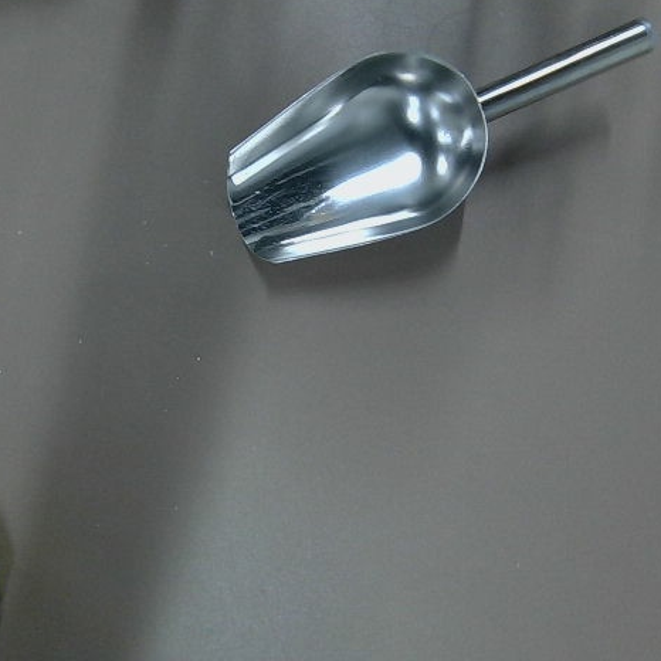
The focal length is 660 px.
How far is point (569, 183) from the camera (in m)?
0.387
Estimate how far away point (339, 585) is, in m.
0.377
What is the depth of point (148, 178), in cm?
39.2
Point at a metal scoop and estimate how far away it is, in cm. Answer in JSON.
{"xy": [378, 153], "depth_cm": 36.1}
